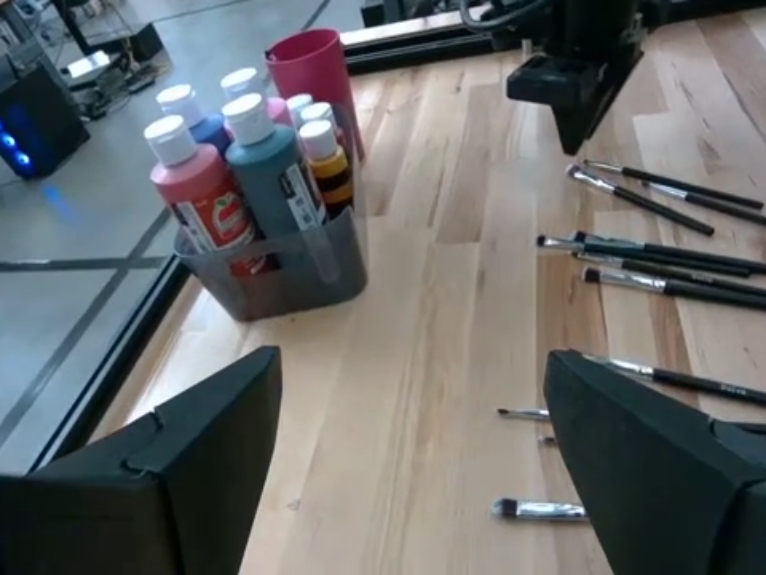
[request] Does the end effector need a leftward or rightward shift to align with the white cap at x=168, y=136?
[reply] left
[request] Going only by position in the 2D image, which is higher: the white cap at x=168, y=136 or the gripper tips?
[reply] the white cap at x=168, y=136
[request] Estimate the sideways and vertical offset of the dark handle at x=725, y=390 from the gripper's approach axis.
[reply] right 18.8cm, down 9.3cm
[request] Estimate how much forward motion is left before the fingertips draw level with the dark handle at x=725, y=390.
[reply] 15.3cm
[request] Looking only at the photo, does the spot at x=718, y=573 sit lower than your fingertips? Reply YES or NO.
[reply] YES
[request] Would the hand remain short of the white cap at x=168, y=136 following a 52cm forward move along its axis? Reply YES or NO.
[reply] NO
